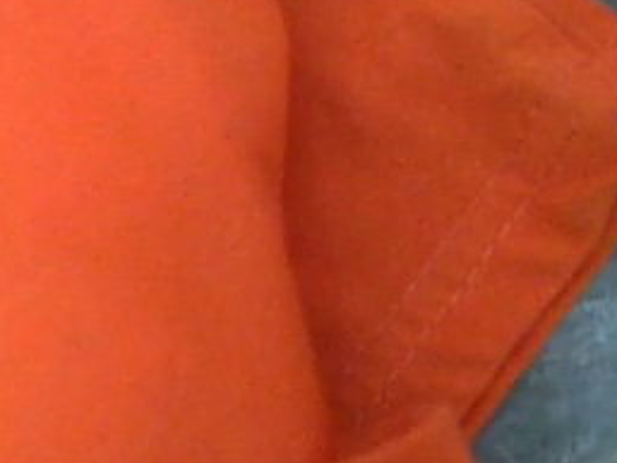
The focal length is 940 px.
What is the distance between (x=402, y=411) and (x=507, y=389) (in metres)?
0.015

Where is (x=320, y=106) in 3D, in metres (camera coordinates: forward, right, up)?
(0.144, 0.002, 0.019)

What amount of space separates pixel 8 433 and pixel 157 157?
0.048 meters

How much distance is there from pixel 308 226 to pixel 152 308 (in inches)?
1.03

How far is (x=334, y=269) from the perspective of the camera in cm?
13.9

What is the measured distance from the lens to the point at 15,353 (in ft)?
0.470

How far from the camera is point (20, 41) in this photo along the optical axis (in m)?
0.152

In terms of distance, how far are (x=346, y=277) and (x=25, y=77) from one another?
61 millimetres

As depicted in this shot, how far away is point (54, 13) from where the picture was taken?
0.149 metres

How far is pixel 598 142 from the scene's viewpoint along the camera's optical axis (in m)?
0.130

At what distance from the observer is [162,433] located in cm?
13.5

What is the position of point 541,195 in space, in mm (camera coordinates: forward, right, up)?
(134, 33, 5)

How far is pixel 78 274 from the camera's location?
14.2 centimetres

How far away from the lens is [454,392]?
13.2 cm

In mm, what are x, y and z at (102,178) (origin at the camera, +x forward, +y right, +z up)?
(143, -32, 8)

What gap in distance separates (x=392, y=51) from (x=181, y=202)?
39 millimetres

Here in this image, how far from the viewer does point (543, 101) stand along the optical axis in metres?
0.133

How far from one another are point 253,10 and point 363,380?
0.056 meters
